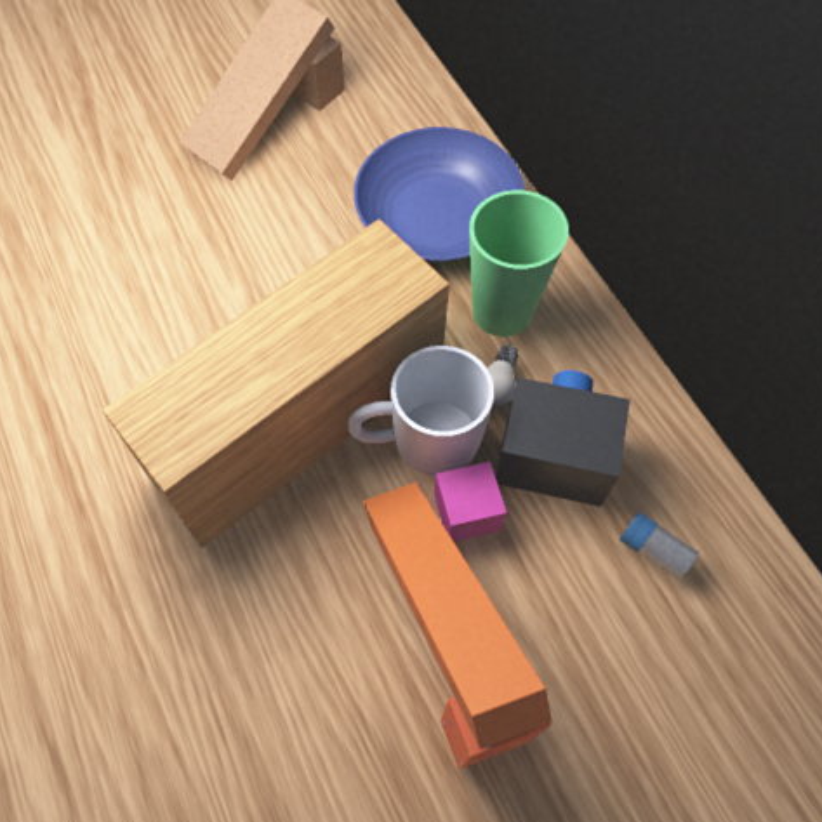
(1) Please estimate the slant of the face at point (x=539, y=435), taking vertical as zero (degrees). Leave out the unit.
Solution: 90
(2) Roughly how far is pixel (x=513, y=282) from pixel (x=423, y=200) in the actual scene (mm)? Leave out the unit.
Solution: 190
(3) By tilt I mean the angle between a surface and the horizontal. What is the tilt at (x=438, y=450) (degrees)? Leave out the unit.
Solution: 89
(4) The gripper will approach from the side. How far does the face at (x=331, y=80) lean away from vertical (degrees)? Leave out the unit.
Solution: 0
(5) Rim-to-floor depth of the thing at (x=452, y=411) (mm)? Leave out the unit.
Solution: 80
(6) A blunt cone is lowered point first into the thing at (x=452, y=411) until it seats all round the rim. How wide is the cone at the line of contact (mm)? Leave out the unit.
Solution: 68
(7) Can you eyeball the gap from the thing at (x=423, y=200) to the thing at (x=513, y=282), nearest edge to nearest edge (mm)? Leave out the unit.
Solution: 15
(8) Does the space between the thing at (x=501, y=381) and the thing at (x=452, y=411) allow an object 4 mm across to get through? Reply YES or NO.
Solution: YES.
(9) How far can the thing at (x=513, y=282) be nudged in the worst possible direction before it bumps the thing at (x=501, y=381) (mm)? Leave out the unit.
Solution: 19
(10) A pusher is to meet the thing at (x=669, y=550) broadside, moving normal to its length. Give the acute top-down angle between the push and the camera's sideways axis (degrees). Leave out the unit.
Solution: 54
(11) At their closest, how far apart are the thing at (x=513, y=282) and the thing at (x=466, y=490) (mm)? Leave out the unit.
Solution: 131
